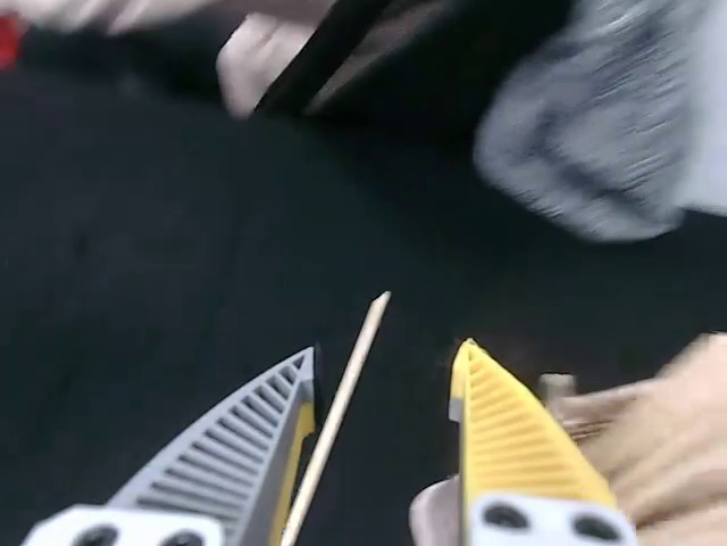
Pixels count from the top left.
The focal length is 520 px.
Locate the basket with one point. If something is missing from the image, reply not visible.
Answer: not visible
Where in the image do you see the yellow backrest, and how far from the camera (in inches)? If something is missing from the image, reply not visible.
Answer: not visible
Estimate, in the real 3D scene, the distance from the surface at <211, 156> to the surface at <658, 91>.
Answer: Best guess: 13.5 in.
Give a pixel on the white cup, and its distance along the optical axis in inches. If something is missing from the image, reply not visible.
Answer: not visible
